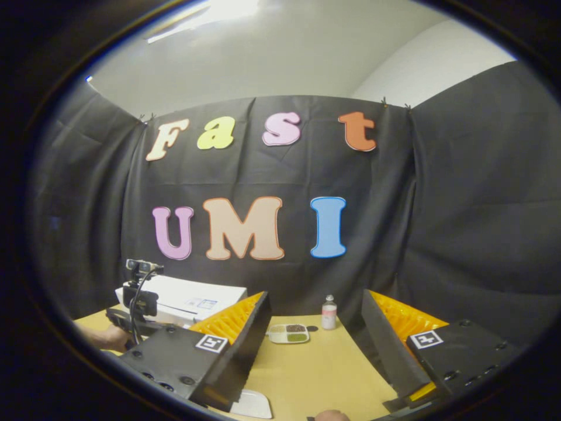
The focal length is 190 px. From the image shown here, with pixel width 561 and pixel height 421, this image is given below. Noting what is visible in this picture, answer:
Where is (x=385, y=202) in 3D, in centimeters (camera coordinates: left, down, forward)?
(-51.0, -5.0, 80.5)

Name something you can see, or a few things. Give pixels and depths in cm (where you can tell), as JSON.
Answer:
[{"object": "bottle", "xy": [328, 312], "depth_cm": 66.4}, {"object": "oven", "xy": [187, 298], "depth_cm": 51.1}, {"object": "white plate", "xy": [249, 403]}]

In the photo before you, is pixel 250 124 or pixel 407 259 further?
pixel 250 124

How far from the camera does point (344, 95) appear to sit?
194.2cm

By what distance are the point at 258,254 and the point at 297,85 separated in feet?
7.57

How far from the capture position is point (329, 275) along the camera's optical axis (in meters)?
0.84

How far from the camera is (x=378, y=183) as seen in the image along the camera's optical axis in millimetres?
839

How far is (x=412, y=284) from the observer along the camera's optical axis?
682mm

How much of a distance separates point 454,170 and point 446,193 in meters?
0.13

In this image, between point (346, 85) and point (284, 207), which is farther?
point (346, 85)

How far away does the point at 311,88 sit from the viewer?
1921mm

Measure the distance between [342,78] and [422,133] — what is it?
5.163 feet

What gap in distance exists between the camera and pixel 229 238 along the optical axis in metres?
0.85

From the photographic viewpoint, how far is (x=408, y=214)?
79.0 cm

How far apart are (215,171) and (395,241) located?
3.289 feet

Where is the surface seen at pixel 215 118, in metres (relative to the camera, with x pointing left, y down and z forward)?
(0.409, -0.601, 0.934)

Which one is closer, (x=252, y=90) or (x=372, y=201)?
(x=372, y=201)

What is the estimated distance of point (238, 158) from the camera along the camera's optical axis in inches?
34.82
